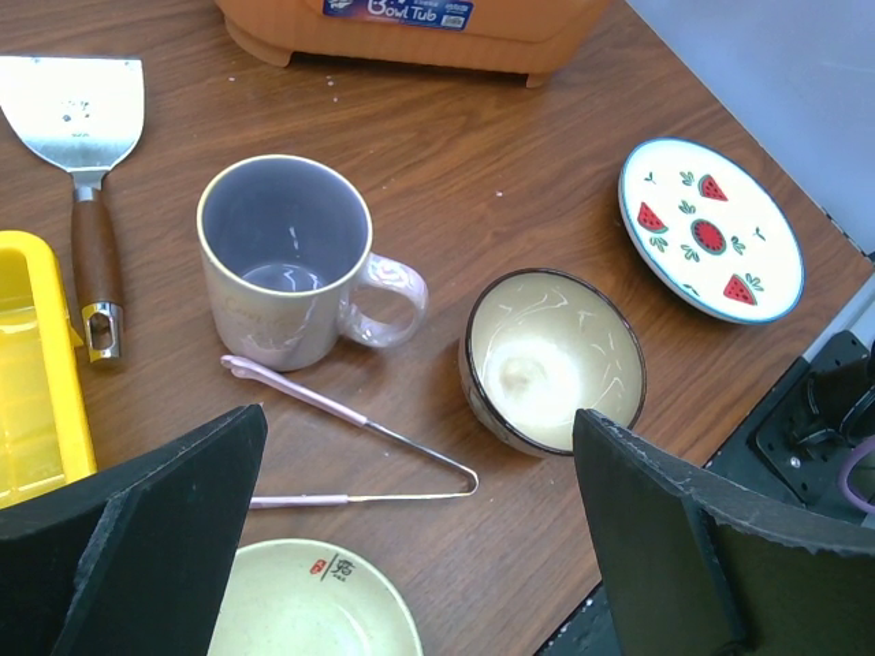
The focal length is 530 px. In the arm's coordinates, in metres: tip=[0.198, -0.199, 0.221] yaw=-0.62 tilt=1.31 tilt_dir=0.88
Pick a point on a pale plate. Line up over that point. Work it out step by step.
Pale plate: pixel (302, 597)
Going straight down, the gripper lands at: (337, 514)
Offset right in the image ~ -0.016 m
Offset up in the image ~ -0.046 m
Image right, in the arm's axes = (cos(yaw), sin(yaw)) = (cos(-0.62), sin(-0.62)) = (0.814, -0.581)
Image up, in the arm's axes = (-sin(yaw), cos(yaw)) = (0.581, 0.814)
Move = offset right * image right + offset up * image up = -0.016 * (0.814, -0.581) + (-0.046) * (0.581, 0.814) = (-0.040, -0.028) m
Goal = tip + move = (0.198, -0.199) + (-0.040, -0.028) = (0.158, -0.227) m
Distance to move = sqrt((-0.040)**2 + (-0.028)**2) = 0.049 m
Lined up to begin with (within 0.02 m)? 0.049 >= 0.02, so no
